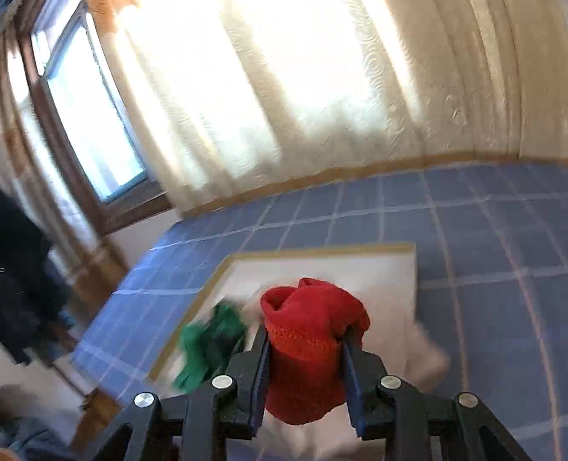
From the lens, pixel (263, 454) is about 0.174 metres away.
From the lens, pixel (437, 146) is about 0.455 metres away.
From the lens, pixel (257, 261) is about 0.423 metres away.
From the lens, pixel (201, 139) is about 0.629 metres away.
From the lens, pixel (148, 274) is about 0.606 metres away.
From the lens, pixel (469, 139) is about 0.412 metres away.
